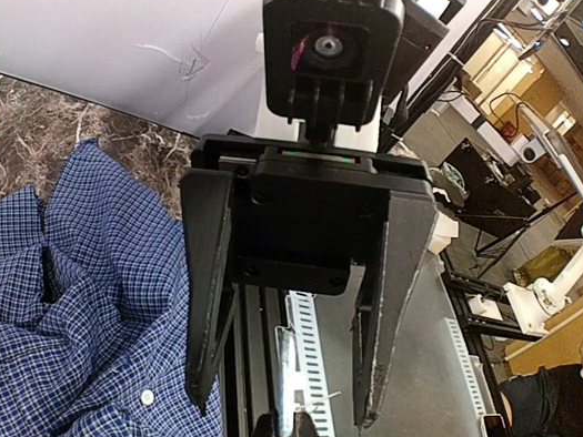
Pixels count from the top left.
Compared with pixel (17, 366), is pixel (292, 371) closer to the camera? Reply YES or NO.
YES
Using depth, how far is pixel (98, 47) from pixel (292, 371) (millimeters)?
660mm
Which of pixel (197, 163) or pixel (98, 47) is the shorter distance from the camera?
pixel (197, 163)
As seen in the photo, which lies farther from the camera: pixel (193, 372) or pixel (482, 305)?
pixel (482, 305)
